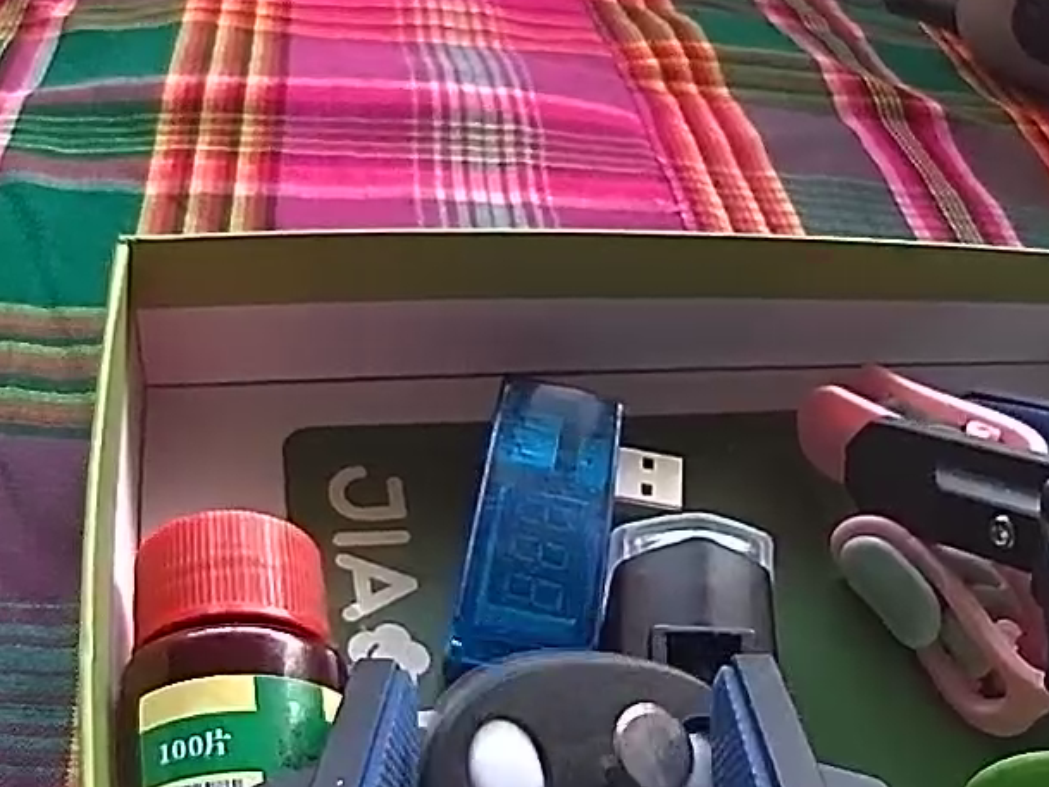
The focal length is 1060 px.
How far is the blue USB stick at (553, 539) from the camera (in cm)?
16.4
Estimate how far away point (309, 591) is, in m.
0.13
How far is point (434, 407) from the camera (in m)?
0.19
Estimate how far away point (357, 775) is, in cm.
9.4
